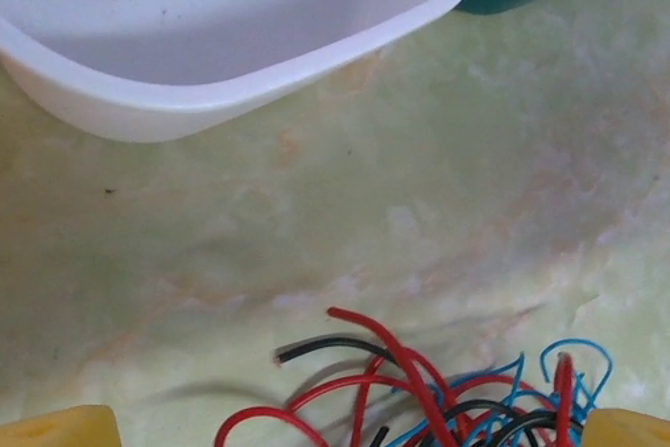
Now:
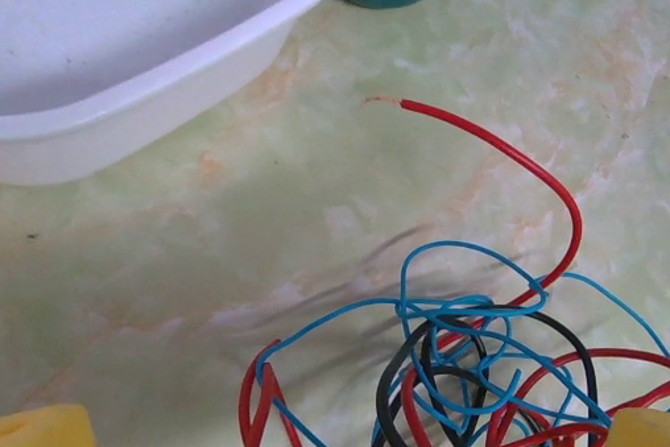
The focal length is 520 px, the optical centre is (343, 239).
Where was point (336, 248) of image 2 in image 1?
[394, 247]
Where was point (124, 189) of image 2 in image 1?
[204, 156]
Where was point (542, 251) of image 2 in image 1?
[572, 278]
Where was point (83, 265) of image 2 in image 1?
[157, 229]
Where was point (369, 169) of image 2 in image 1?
[433, 173]
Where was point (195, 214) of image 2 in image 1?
[269, 193]
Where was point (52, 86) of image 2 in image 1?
[145, 36]
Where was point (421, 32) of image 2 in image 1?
[496, 43]
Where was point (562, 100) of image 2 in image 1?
[609, 134]
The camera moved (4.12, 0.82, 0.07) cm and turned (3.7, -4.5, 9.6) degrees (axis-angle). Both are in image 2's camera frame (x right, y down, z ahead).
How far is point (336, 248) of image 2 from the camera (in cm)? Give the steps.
Same point in image 1: (394, 247)
Lens distortion: small
Corrected for the turn = (394, 247) rotated by (-3.7, 4.5, -9.6) degrees = (439, 269)
Parallax in x = 439 - 336 = 103 px
Pixels from centre = 439 - 343 = 96 px
Depth = (focal length × move right - pixels from centre × move ahead) / parallax = (520 × 4.12 - 96 × 0.07) / 103 = (2142.4 - 6.72) / 103 = 2135.68 / 103 = 20.7 cm
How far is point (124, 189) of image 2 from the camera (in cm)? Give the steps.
Same point in image 1: (204, 156)
Lens distortion: small
Corrected for the turn = (204, 156) rotated by (-3.7, 4.5, -9.6) degrees = (239, 211)
Parallax in x = 239 - 124 = 115 px
Pixels from centre = 239 - 343 = -104 px
Depth = (focal length × move right - pixels from centre × move ahead) / parallax = (520 × 4.12 - (-104) × 0.07) / 115 = (2142.4 - (-7.28)) / 115 = 2149.68 / 115 = 18.7 cm
